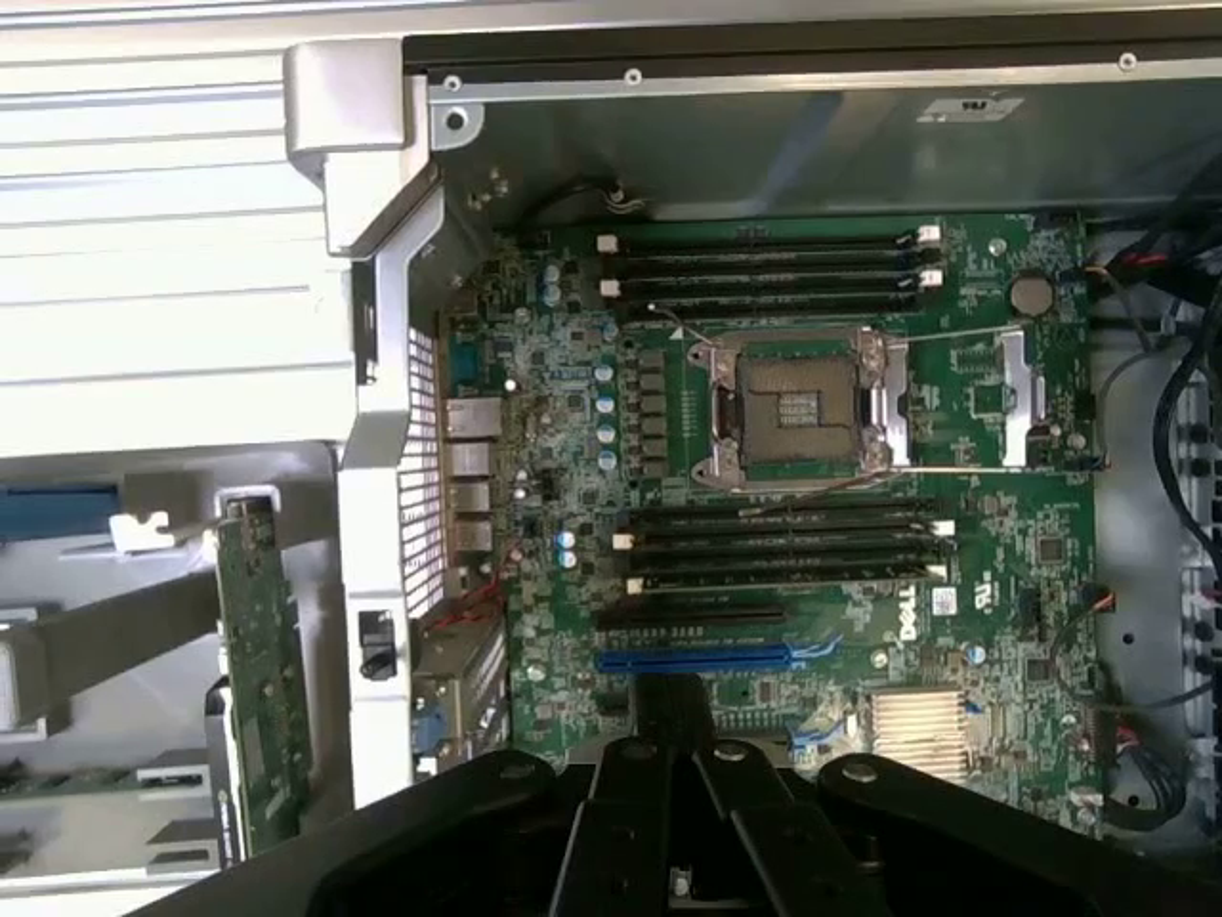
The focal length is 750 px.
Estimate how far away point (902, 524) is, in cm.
35.0
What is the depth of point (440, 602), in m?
0.313
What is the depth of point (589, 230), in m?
0.352
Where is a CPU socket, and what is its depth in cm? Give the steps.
Position in the image: (804, 409)
Opposite edges: (710, 412), (899, 407)
Apparent size = sqrt((899 - 710)^2 + (412 - 407)^2) = 189 px
True size ≈ 8.7 cm
Distance from the camera = focal length * true size / apparent size = 750 * 8.7 / 189 = 34.5 cm
